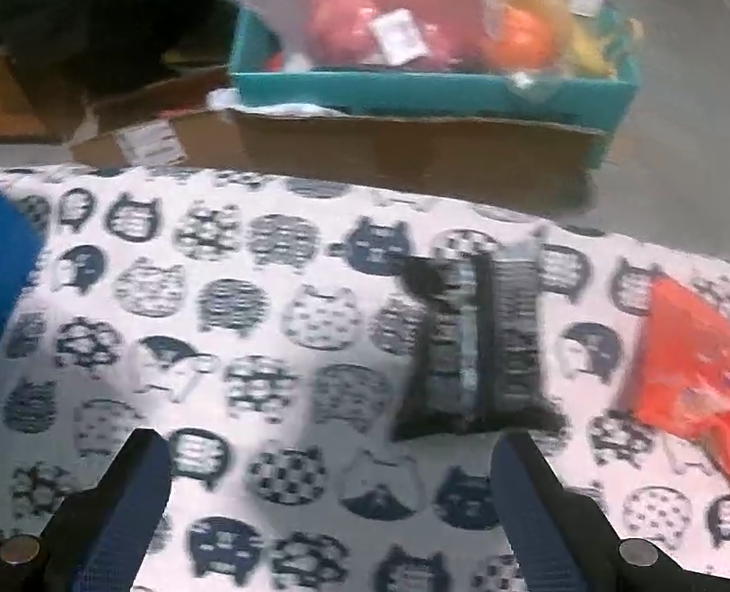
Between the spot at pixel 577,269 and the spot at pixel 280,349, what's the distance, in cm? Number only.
17.5
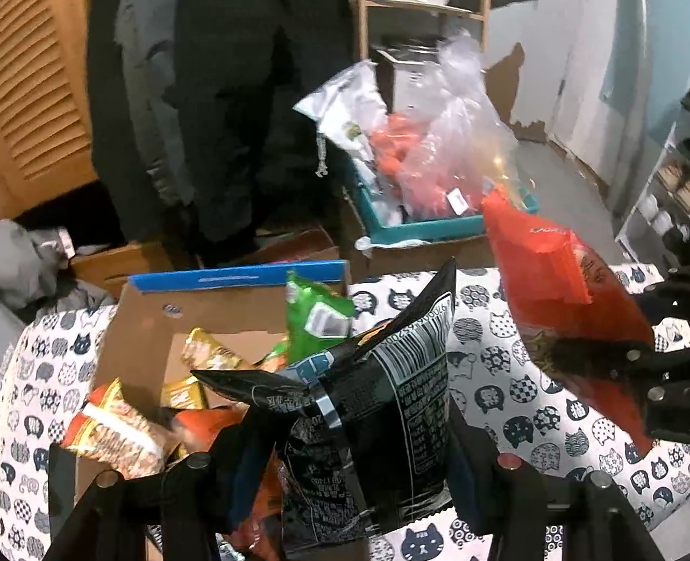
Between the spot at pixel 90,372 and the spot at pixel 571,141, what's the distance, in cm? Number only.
219.4
